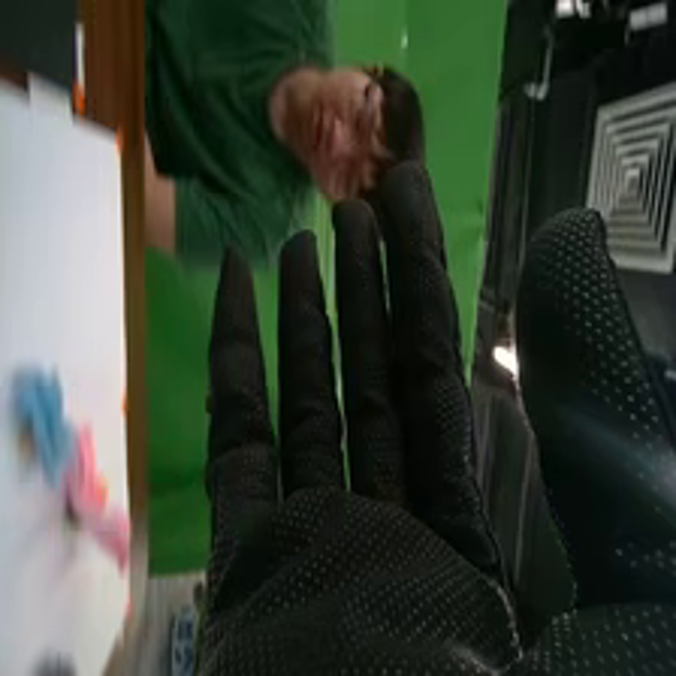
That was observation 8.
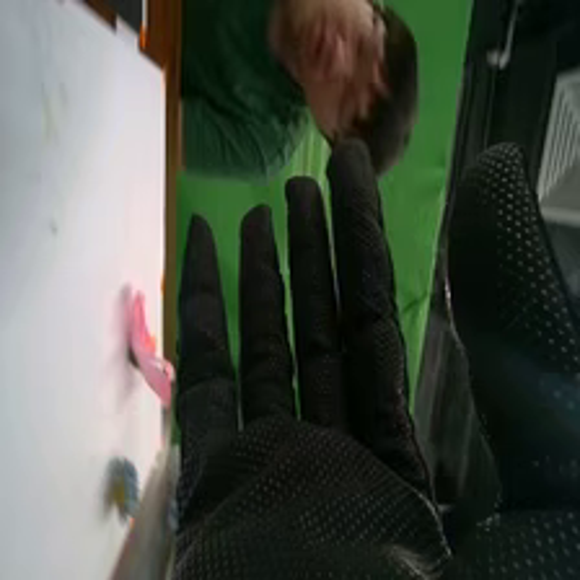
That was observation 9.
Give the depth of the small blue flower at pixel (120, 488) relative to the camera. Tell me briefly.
I'd estimate 27.8 cm.
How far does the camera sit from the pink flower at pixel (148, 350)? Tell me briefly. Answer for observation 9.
I'd say 30.2 cm.
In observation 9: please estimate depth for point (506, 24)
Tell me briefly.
Maybe 214.3 cm.
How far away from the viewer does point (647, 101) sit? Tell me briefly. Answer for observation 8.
Maybe 154.4 cm.
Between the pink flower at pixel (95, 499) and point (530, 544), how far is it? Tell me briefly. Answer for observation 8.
roughly 245.9 cm
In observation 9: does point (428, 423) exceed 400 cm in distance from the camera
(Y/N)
N
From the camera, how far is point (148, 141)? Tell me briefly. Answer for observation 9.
About 32.0 cm from the camera.
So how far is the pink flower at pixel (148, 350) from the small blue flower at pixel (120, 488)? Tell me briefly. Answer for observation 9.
It's about 7.7 cm.
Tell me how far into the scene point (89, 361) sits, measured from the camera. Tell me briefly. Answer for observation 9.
About 23.5 cm.
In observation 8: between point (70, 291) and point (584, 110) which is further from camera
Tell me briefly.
Point (584, 110) lies farther out.
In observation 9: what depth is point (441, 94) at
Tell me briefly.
I'd say 138.9 cm.
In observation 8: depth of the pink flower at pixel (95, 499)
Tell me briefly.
26.7 cm from the camera.
